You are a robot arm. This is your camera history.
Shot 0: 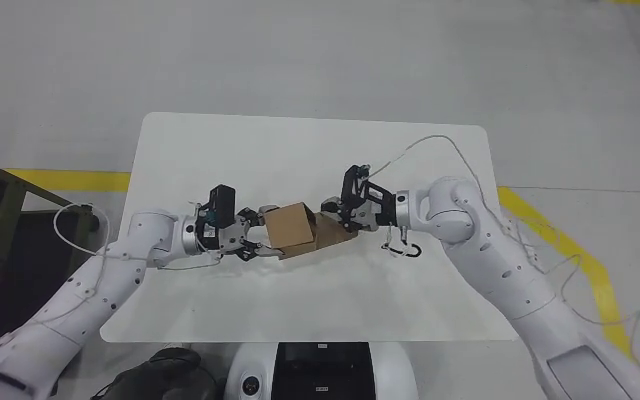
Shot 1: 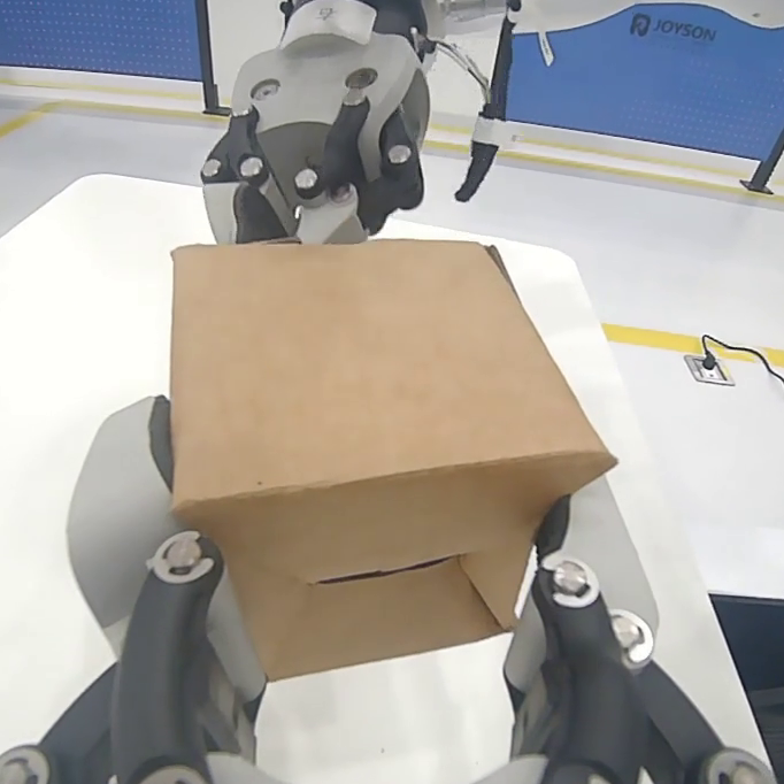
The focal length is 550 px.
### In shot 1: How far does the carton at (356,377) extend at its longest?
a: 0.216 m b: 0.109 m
b

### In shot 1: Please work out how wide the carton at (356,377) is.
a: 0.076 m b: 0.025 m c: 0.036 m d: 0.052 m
a

